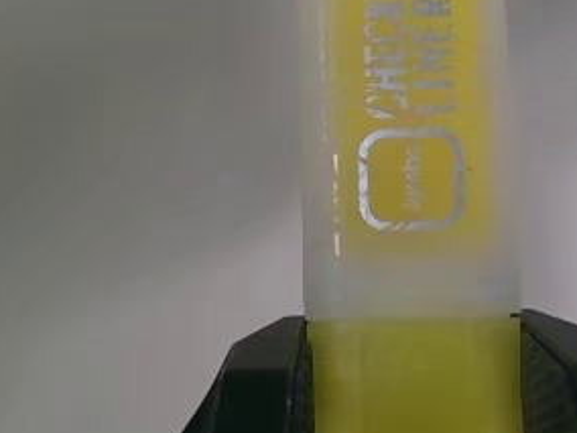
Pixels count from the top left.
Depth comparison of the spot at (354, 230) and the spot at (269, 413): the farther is the spot at (354, 230).
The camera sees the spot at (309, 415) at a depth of 8.4 centimeters.
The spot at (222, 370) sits 7.7 centimeters from the camera.
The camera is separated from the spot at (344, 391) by 8.8 centimeters.
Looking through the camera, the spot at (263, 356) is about 8.0 centimeters away.
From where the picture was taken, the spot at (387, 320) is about 8.9 centimeters away.
